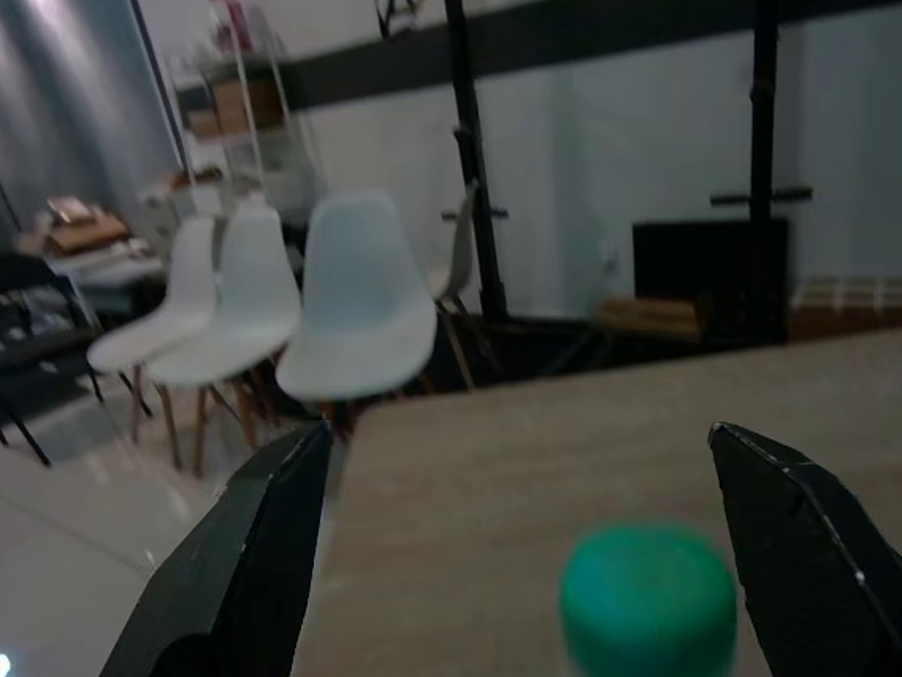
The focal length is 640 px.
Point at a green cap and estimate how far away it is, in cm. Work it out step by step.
Location: (647, 592)
Edge pixels: (561, 615), (736, 615)
Apparent size = 736 − 561 = 175 px
True size ≈ 3.0 cm
Distance from the camera = focal length × true size ÷ apparent size = 640 × 3.0 ÷ 175 = 11.0 cm
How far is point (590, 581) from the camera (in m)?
0.116
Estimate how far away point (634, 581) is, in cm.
11.3
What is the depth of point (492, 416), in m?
0.633
